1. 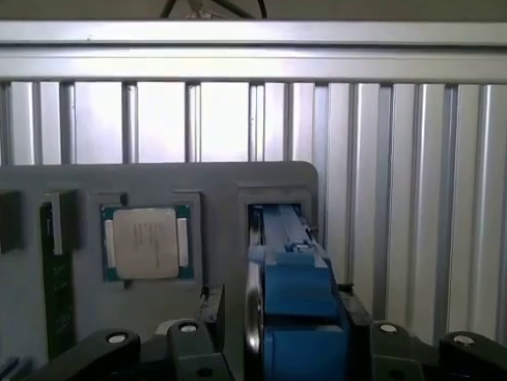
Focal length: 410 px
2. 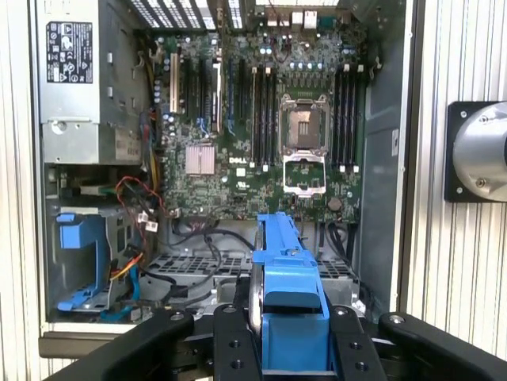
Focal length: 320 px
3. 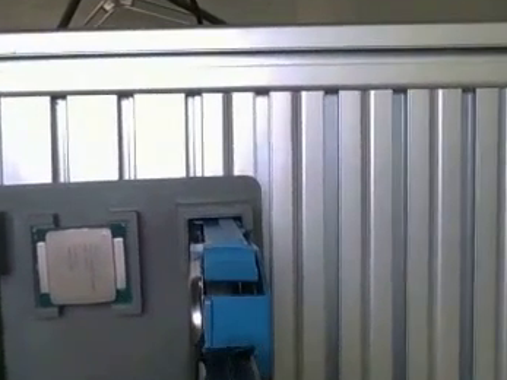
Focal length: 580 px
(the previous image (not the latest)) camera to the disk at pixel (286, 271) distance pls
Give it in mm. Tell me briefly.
Roughly 113 millimetres from the viewpoint.
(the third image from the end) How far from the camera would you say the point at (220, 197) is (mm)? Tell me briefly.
Looks like 248 millimetres.
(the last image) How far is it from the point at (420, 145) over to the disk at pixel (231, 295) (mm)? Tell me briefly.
Just about 199 millimetres.
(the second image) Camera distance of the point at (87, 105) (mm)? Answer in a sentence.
The camera is 340 millimetres from the point at (87, 105).
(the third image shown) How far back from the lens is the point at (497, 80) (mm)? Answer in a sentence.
Its depth is about 359 millimetres.
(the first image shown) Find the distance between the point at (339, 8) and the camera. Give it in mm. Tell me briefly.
Looks like 1032 millimetres.
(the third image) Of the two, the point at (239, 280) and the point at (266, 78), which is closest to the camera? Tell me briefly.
the point at (239, 280)
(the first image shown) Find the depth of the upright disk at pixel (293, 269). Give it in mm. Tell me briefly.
Somewhere near 132 millimetres.
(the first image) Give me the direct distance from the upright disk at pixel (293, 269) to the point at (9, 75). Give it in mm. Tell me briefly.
roughly 222 millimetres
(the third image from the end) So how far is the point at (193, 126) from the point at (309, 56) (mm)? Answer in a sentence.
My estimate is 83 millimetres.
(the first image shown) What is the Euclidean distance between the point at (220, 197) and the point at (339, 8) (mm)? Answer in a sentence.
That's roughly 945 millimetres.
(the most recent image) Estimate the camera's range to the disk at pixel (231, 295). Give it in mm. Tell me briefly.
Maybe 196 millimetres.
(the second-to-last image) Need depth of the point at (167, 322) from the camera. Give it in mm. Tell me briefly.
106 millimetres.
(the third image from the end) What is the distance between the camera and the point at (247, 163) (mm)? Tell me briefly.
About 249 millimetres.
